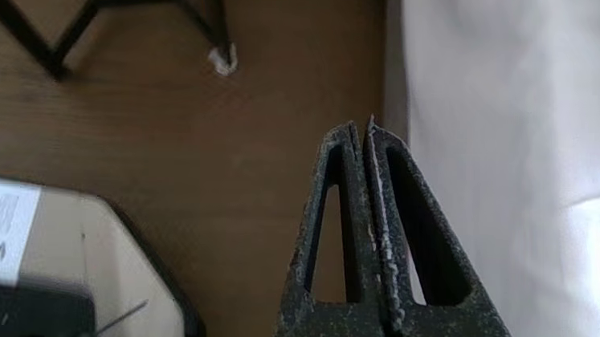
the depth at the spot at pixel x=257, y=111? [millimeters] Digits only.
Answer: 854
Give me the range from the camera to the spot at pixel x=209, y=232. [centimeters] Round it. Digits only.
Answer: 81
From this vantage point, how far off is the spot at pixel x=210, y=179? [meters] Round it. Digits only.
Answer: 0.83
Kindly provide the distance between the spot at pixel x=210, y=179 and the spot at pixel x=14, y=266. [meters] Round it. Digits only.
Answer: 0.31
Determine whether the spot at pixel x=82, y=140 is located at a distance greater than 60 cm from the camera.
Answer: Yes.
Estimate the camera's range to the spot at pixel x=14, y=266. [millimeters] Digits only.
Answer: 600
